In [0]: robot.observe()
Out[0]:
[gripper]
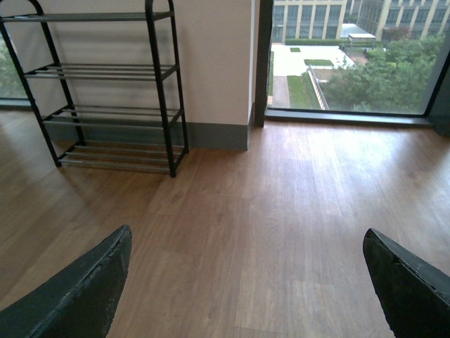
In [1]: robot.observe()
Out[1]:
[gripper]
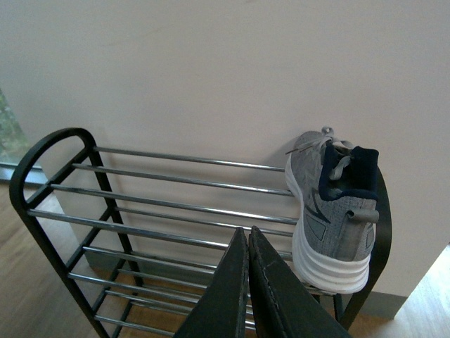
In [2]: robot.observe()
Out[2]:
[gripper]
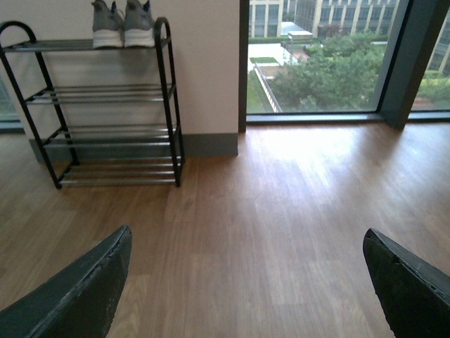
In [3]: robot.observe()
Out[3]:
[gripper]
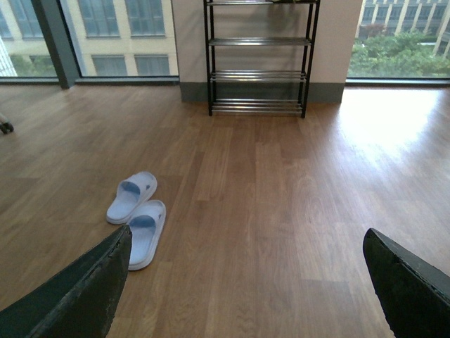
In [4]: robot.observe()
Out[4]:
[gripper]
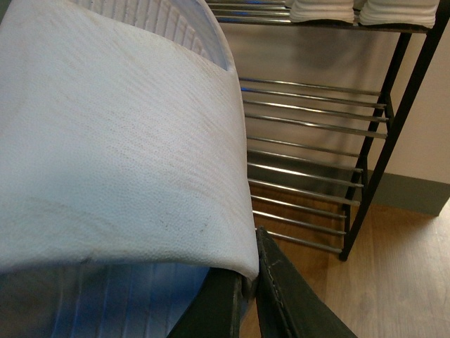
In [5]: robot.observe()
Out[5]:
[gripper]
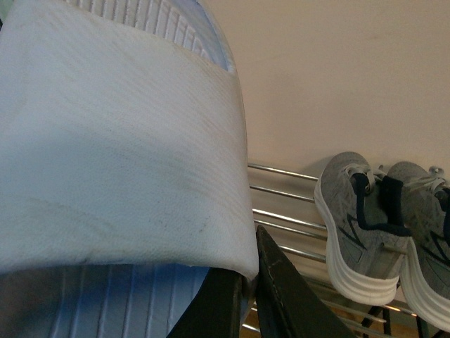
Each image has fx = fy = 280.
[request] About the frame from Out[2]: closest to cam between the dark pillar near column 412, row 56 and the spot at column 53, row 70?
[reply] spot at column 53, row 70
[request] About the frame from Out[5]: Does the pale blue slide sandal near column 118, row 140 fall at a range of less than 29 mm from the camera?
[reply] no
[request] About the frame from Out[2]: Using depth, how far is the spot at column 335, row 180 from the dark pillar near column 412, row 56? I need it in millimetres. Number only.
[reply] 765
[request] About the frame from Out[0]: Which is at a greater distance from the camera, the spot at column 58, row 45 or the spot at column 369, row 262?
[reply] spot at column 58, row 45
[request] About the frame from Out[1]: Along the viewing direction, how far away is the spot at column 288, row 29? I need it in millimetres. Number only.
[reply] 377
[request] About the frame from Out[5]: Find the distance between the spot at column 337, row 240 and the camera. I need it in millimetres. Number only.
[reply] 325
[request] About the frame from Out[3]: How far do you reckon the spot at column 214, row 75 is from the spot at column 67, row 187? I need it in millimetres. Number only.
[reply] 960
